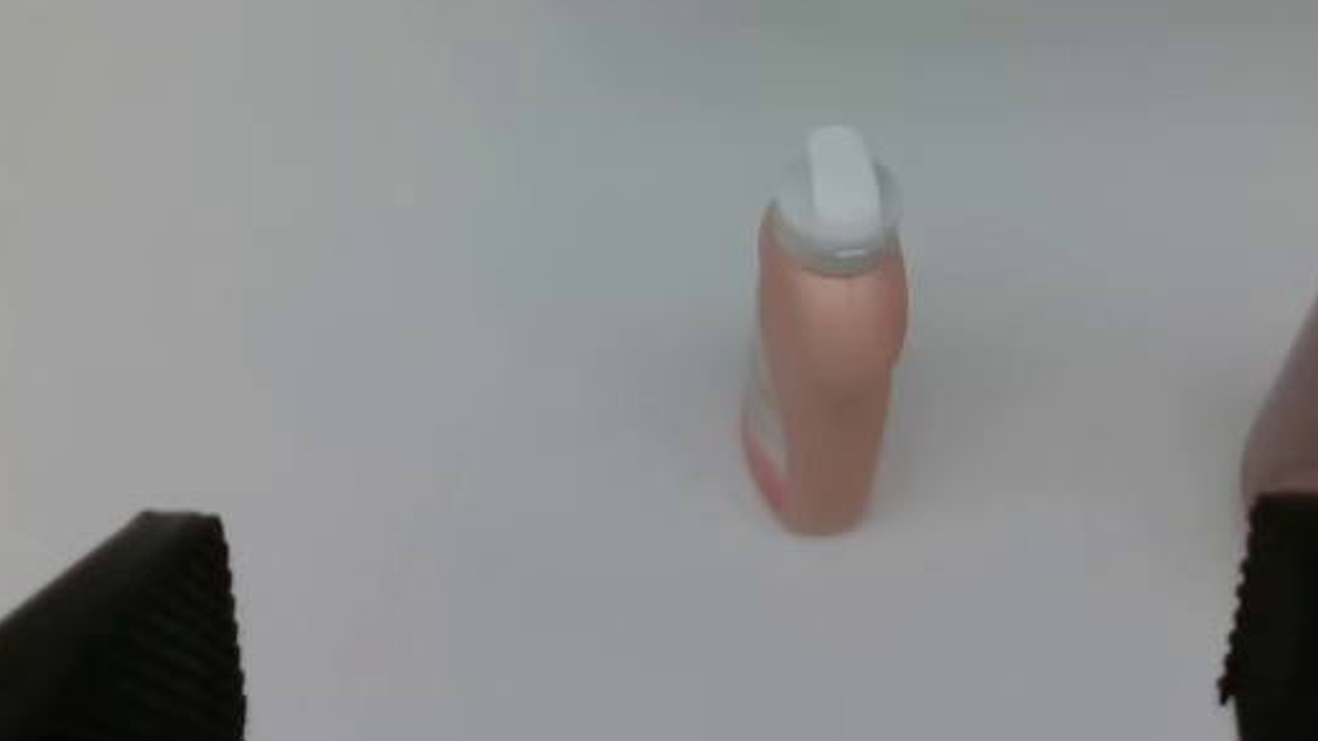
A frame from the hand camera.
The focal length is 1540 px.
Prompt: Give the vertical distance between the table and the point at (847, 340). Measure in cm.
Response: It's 8.5 centimeters up.

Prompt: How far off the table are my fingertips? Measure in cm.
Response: The drop is 25.5 centimeters.

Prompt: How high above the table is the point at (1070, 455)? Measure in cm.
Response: It's 0.0 centimeters up.

